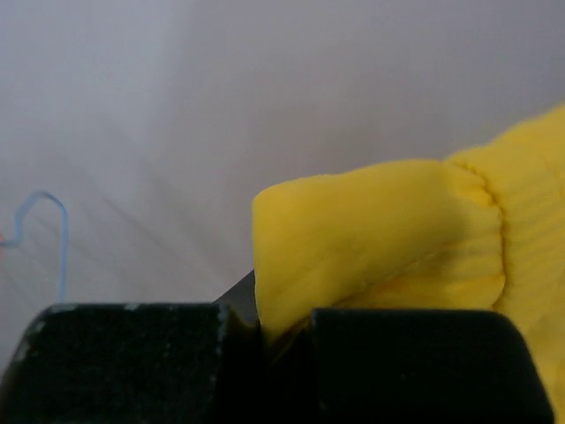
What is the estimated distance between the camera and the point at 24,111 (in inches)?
12.97

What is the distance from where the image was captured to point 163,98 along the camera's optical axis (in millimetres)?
327

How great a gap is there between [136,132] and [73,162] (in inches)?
3.54

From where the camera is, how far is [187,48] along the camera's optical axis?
0.299 metres

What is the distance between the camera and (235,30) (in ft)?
0.945

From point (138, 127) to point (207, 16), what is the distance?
0.133m

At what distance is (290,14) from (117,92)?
177 millimetres

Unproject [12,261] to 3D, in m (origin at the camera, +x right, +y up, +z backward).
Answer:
(-0.406, -0.094, -0.485)

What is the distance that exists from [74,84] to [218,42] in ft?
0.468

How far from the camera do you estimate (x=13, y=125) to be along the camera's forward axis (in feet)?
1.112

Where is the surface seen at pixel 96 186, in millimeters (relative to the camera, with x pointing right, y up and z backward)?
(-231, 13, -401)

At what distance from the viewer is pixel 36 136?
35.0cm

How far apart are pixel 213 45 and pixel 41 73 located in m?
0.160

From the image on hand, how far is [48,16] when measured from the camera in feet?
0.908

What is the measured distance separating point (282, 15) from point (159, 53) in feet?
0.370

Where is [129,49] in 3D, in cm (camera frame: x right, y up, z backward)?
(-14.3, 12.8, -29.9)

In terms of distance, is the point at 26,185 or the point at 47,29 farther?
the point at 26,185

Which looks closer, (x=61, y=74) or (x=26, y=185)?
(x=61, y=74)

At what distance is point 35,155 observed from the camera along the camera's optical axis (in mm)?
365

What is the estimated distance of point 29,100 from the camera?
32.2cm
